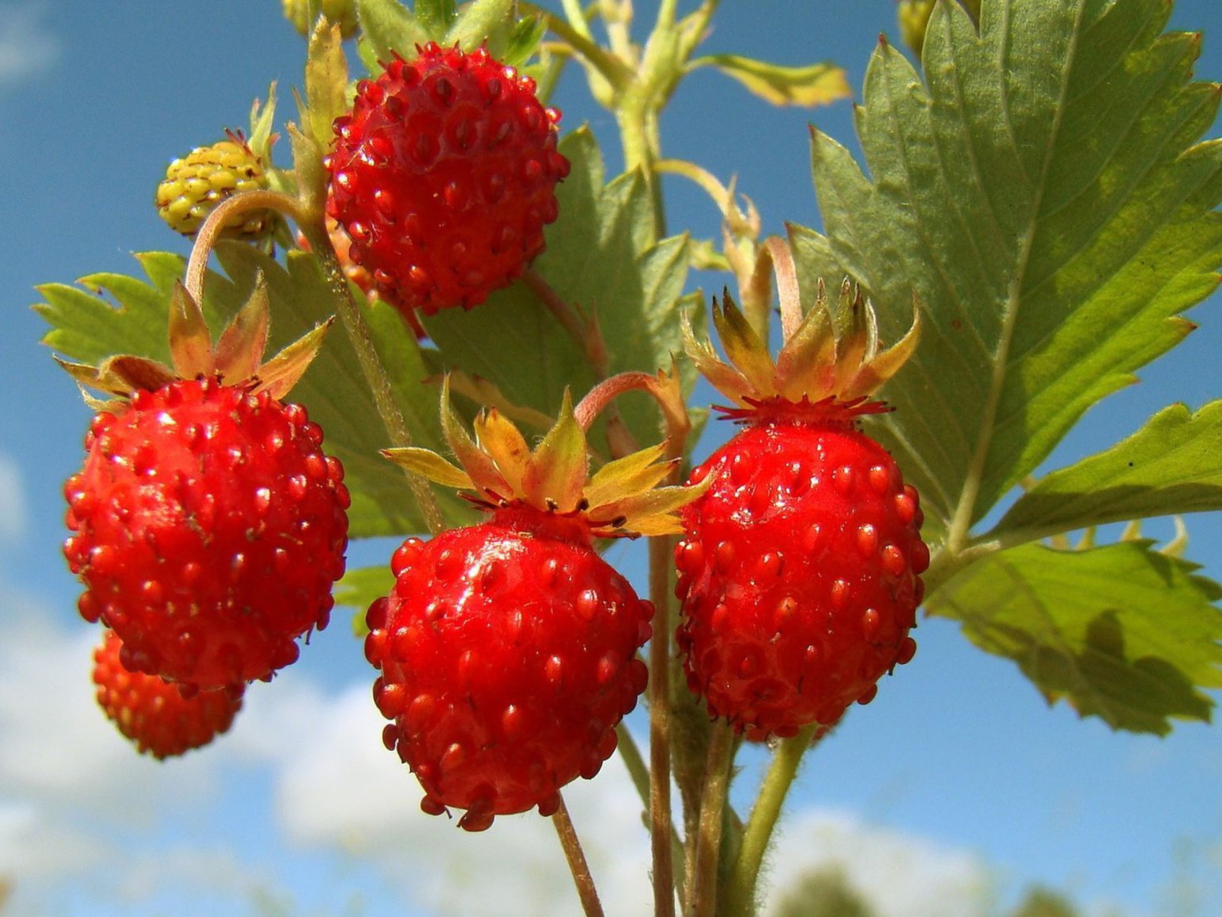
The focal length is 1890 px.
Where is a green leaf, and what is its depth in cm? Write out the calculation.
Location: (291, 319)
Opposite edges: (42, 286), (470, 510)
Apparent size = √((470 - 42)² + (510 - 286)²) = 483 px
Real size ≈ 2.8 cm
Distance from the camera = focal length · real size / apparent size = 1890 · 2.8 / 483 = 11.0 cm
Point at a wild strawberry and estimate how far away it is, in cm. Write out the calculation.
Location: (797, 532)
Opposite edges: (786, 733), (822, 297)
Apparent size = √((822 - 786)² + (733 - 297)²) = 437 px
Real size ≈ 2.0 cm
Distance from the camera = focal length · real size / apparent size = 1890 · 2.0 / 437 = 8.6 cm
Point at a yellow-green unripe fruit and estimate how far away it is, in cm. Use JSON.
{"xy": [211, 189], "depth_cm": 10.3}
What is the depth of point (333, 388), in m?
0.11
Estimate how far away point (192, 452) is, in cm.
8.7
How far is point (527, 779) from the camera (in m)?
0.08
